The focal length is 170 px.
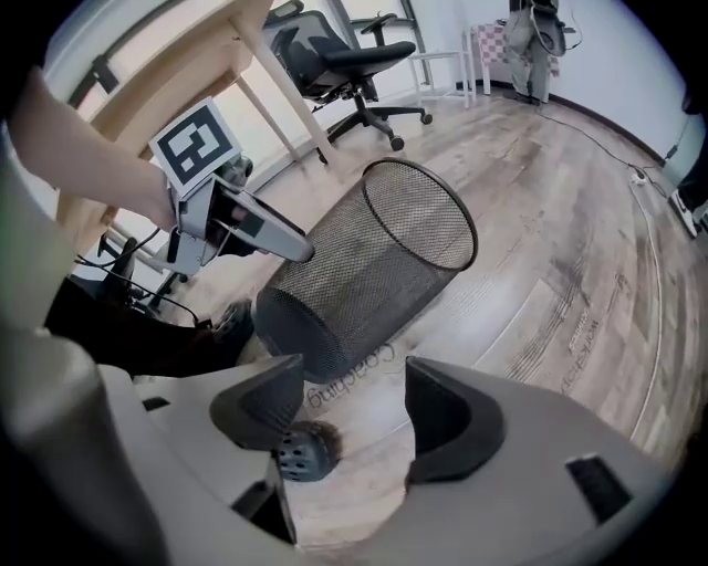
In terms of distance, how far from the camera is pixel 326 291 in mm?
183

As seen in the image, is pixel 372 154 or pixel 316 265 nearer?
pixel 316 265

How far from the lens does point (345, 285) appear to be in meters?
0.182

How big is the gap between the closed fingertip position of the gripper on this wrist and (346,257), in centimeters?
10.7

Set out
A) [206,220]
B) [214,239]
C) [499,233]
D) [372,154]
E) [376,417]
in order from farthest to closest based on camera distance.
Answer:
[372,154] → [499,233] → [376,417] → [214,239] → [206,220]

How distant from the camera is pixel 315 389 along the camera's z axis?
0.306m

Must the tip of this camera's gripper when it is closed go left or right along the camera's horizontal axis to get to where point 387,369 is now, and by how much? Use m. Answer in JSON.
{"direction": "right", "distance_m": 0.066}

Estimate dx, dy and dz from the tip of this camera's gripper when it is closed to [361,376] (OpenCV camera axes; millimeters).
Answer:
(17, 134, 186)

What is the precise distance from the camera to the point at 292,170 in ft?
3.065

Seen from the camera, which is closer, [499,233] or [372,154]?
[499,233]

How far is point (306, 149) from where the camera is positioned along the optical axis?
100.1 cm

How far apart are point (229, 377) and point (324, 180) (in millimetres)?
815

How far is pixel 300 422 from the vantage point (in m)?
0.272

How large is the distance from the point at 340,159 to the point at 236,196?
849mm

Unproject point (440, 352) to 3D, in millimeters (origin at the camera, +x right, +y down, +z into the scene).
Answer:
(151, 131, 265)

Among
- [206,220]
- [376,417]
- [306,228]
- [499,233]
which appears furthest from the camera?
[306,228]

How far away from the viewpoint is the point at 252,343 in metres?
0.413

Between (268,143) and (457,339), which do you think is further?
(268,143)

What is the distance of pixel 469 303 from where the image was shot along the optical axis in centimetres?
28.2

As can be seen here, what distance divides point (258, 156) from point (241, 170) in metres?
1.472

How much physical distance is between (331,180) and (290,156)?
2.067 feet

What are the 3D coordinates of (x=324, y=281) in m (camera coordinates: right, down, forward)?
(-0.035, 0.003, 0.183)

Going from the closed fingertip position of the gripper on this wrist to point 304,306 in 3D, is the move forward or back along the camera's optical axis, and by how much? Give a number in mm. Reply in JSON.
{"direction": "forward", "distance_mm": 79}

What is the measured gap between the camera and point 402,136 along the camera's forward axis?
70.0 centimetres

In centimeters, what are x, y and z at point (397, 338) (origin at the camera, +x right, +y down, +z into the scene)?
(7.9, 11.5, 30.3)

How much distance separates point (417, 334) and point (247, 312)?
1.425 feet

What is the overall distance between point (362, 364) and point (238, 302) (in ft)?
1.252
